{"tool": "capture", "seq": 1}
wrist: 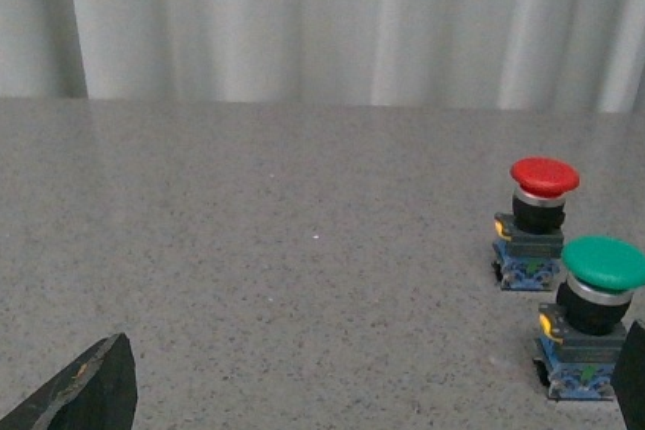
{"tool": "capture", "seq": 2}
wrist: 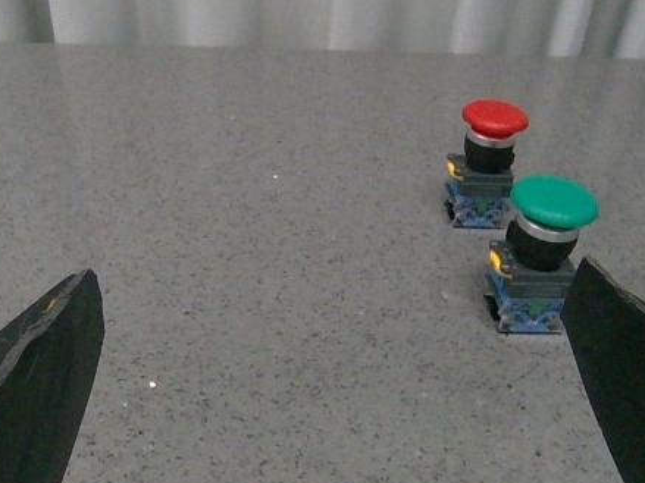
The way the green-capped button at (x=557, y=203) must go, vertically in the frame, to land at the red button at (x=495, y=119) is up.
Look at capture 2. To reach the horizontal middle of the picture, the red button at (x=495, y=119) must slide left.
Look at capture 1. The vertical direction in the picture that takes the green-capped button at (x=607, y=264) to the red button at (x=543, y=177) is up.
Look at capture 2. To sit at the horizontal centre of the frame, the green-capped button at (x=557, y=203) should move left.
